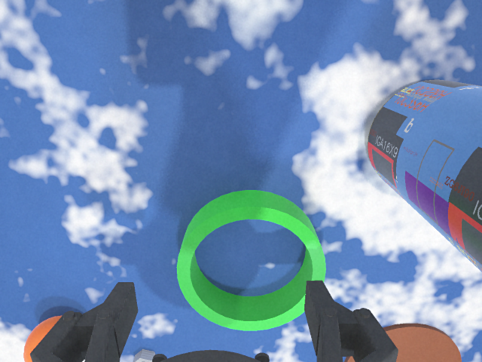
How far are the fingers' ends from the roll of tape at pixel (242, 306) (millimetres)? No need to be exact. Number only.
71
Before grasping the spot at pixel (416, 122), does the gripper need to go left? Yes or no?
no
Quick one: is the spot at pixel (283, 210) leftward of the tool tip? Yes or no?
no
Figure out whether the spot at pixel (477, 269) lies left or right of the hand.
right
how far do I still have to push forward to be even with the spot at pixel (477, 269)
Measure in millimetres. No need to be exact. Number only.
58
